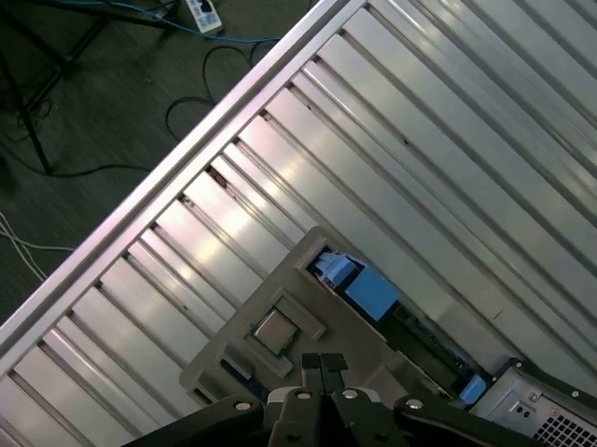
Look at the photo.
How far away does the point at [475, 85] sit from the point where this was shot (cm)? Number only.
39.0
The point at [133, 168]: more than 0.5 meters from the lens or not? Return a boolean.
True
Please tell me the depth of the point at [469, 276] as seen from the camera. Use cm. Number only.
38.0
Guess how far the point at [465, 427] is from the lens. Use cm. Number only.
9.8
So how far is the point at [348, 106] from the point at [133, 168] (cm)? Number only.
101.1
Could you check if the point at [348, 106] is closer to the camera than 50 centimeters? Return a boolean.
True
